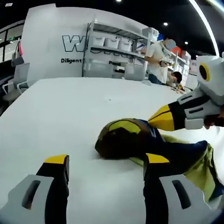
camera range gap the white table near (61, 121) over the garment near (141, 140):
10.6 cm
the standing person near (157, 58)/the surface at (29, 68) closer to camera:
the standing person near (157, 58)
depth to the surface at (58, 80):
70.3 cm
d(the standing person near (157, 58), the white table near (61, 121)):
150.7 cm
